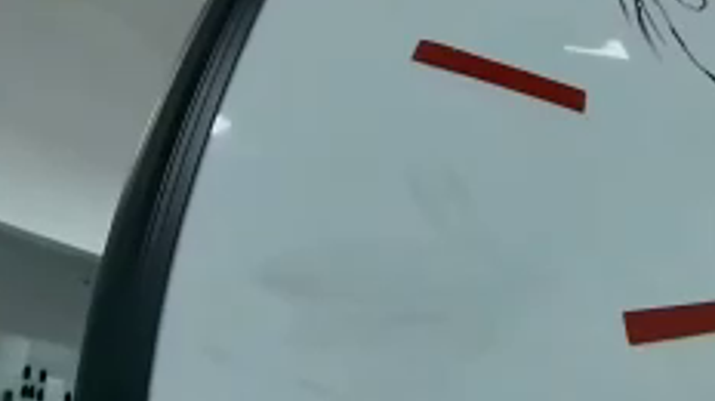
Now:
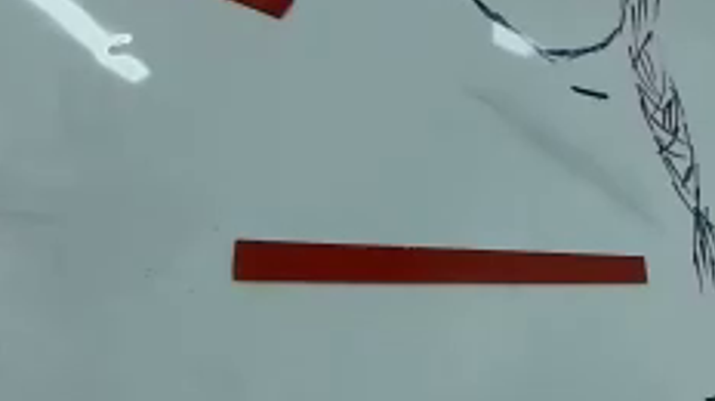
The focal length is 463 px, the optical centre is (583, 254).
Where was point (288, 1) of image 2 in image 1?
[580, 94]
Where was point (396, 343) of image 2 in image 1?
out of view
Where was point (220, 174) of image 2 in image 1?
[591, 258]
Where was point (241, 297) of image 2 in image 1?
[638, 358]
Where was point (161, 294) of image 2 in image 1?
[578, 367]
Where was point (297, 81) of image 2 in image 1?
[618, 169]
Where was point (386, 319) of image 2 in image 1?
out of view
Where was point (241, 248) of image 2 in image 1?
[628, 318]
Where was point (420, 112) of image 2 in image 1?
[709, 183]
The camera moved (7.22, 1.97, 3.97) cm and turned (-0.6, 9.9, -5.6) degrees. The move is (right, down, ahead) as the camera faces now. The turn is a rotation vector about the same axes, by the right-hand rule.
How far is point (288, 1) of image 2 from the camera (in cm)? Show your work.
In image 1: (580, 94)
Lens distortion: too large to triangulate
Depth by eye ≈ 12.6 cm
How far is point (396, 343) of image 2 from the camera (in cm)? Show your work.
In image 1: out of view, so can't triangulate
Depth by eye ≈ 11.5 cm
